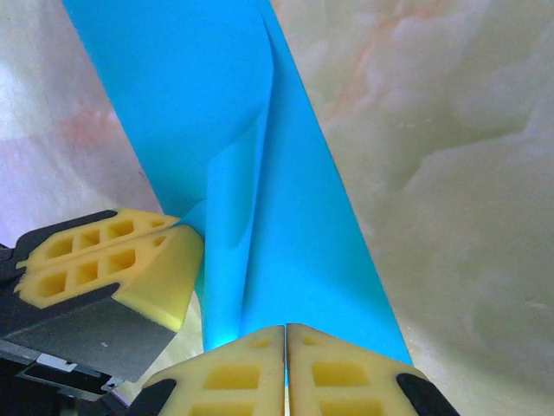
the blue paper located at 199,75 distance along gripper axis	5.5 cm.
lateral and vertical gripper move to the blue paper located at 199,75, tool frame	2.9 cm left / 6.5 cm up.
